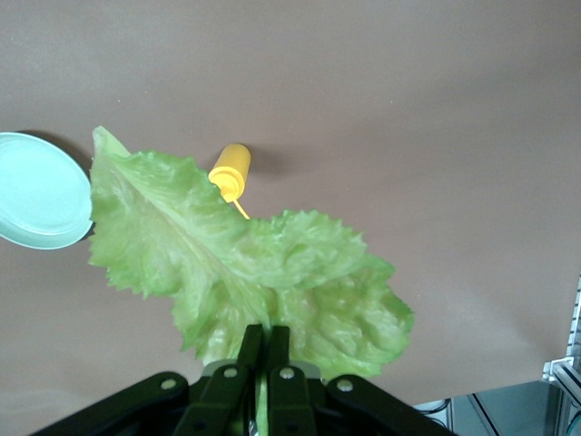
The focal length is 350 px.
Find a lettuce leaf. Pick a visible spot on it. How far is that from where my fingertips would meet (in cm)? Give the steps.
Where the fingertips would meet: pixel (269, 347), depth ≈ 16.4 cm
Lettuce leaf: pixel (297, 270), depth ≈ 14.9 cm
Ahead = object depth - fingertip depth = 14.9 - 16.4 = -1.5 cm
Right of the fingertips ≈ 1.3 cm
Down from the fingertips ≈ -3.8 cm
Distance = √(ahead² + right² + down²) = √((-1.5)² + 1.3² + (-3.8)²) = 4.3 cm
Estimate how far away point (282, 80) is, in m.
0.521
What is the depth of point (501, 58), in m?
0.521
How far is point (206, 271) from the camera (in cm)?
15.4
